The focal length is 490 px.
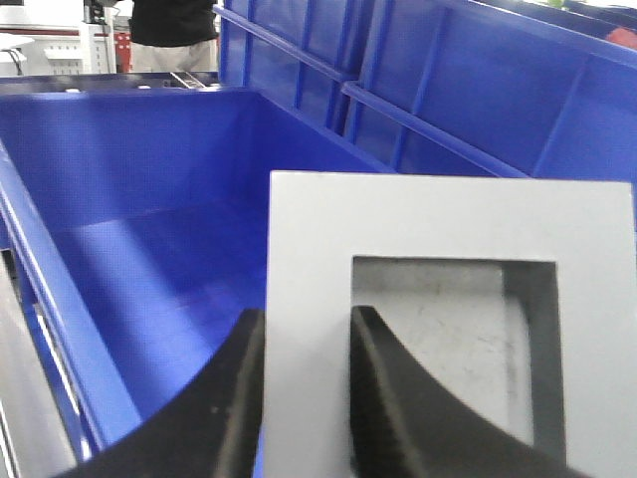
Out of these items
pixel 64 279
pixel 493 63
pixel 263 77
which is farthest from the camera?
pixel 263 77

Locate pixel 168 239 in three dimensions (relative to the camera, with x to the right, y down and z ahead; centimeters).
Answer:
(-17.5, 2.8, 62.1)

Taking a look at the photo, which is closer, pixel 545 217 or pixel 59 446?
pixel 545 217

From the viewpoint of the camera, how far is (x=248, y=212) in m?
0.711

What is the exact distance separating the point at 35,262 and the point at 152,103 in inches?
12.86

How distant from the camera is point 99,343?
0.261 metres

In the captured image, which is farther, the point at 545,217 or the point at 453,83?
the point at 453,83

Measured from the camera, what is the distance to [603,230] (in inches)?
4.66

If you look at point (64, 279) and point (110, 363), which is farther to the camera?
point (64, 279)

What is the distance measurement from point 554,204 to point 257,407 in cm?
8.3

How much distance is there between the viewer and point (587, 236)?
0.387ft

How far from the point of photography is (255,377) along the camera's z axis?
9.5 cm

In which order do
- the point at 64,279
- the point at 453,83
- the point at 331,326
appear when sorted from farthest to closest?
the point at 453,83 → the point at 64,279 → the point at 331,326

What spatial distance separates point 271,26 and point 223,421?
0.987 metres

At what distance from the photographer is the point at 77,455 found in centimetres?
35.2

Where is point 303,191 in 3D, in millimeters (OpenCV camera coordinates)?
(-1, -6, 116)

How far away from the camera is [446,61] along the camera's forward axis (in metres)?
0.631

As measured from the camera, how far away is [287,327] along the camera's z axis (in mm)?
114

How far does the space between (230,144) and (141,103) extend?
0.142 m

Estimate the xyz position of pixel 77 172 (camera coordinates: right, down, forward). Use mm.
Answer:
(-266, -52, 571)

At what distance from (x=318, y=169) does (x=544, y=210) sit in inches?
18.96

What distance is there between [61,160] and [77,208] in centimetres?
6.7

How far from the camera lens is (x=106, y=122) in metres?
0.563
